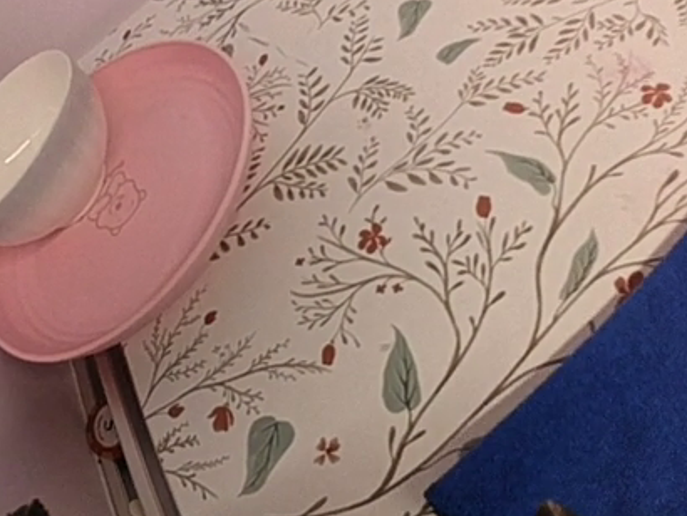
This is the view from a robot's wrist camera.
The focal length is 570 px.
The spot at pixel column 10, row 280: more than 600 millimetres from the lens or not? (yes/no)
no
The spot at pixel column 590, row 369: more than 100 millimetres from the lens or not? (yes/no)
yes
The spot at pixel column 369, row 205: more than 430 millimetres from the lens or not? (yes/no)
no
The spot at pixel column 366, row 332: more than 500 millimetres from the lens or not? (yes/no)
no
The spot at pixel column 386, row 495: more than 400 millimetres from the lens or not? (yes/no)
no
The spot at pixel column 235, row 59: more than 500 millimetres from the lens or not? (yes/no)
no
